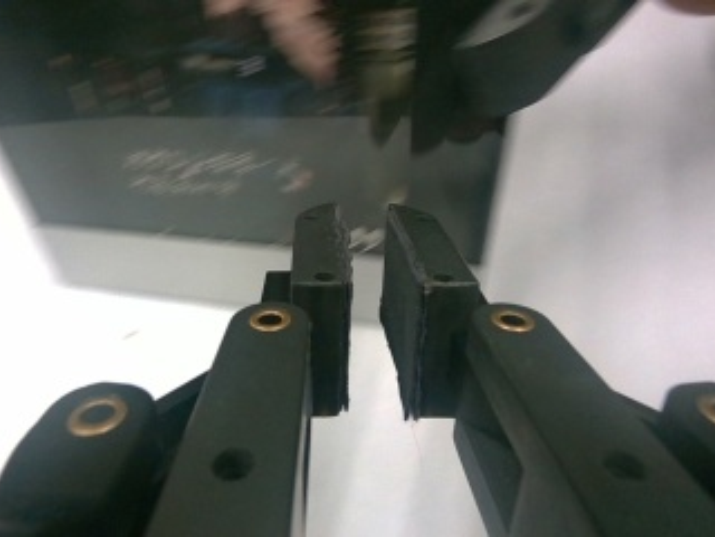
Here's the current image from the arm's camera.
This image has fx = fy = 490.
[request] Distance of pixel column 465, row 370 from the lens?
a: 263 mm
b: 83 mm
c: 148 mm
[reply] b
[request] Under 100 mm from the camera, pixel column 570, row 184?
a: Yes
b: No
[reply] b
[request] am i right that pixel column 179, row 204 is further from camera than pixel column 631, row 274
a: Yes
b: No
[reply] b
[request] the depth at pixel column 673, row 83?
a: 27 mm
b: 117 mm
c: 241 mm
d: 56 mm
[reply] c
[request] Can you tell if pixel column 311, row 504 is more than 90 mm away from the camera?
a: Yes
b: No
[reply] a
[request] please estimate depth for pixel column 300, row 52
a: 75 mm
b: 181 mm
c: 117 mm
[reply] c
